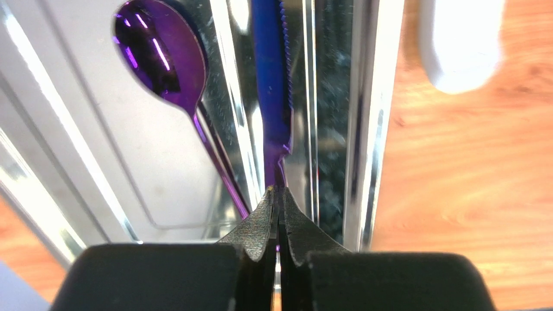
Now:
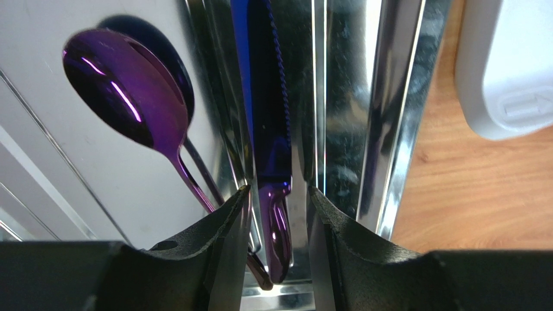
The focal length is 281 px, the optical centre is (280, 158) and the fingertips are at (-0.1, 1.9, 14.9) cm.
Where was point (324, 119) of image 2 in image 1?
[314, 82]
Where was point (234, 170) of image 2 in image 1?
[238, 130]
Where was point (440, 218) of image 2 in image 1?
[421, 185]
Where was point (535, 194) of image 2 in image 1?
[502, 159]
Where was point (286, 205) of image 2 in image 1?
[283, 167]
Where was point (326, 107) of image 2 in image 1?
[315, 71]
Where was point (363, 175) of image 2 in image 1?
[349, 138]
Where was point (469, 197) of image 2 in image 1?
[445, 162]
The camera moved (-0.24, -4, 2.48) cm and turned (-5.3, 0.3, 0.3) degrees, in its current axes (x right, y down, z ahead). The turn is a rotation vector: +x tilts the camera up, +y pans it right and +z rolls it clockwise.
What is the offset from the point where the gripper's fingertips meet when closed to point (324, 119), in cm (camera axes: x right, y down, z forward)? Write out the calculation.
Match in image 1: (314, 82)
Lens distortion: small
Without the rotation = (314, 82) rotated by (5.3, -0.3, -0.3) degrees = (313, 53)
Shift in y = 53 - 119 = -66 px
Pixels from centre = 53 - 158 = -105 px
Depth = (focal length * move down - pixels from centre * move ahead) / shift = (281 * (-4) - (-105) * 2.48) / (-66) = (-1124 - (-260.4)) / (-66) = -863.6 / (-66) = 13.1 cm
Right of the camera = (x - centre x) * depth / focal length = (324 - 280) * 13.1 / 281 = 2.1 cm
Down from the camera = (y - centre y) * depth / focal length = (119 - 158) * 13.1 / 281 = -1.8 cm
From the fingertips = (right, down, depth) - fingertips = (2.1, -1.8, 13.1) - (-0.1, 1.9, 14.9) = (2.2, -3.7, -1.8) cm
Is that point where the fingertips would close? no
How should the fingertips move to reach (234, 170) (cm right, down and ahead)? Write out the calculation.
Match in image 1: (238, 130)
Lens distortion: small
Without the rotation = (238, 130) rotated by (5.3, -0.3, -0.3) degrees = (236, 104)
Shift in y = 104 - 170 = -66 px
Pixels from centre = 104 - 158 = -54 px
Depth = (focal length * move down - pixels from centre * move ahead) / shift = (281 * (-4) - (-54) * 2.48) / (-66) = (-1124 - (-133.92)) / (-66) = -990.08 / (-66) = 15.0 cm
Right of the camera = (x - centre x) * depth / focal length = (234 - 280) * 15.0 / 281 = -2.5 cm
Down from the camera = (y - centre y) * depth / focal length = (170 - 158) * 15.0 / 281 = 0.6 cm
From the fingertips = (right, down, depth) - fingertips = (-2.5, 0.6, 15.0) - (-0.1, 1.9, 14.9) = (-2.4, -1.3, 0.1) cm
Is that point where the fingertips would close? maybe
